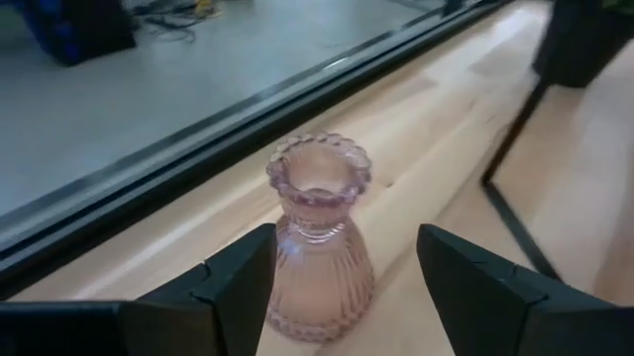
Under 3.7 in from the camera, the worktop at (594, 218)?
No
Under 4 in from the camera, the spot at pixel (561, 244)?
No
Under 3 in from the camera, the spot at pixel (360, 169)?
No
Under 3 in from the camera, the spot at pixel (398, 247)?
No
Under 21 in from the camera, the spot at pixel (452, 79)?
Yes
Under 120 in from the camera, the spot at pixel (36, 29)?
Yes
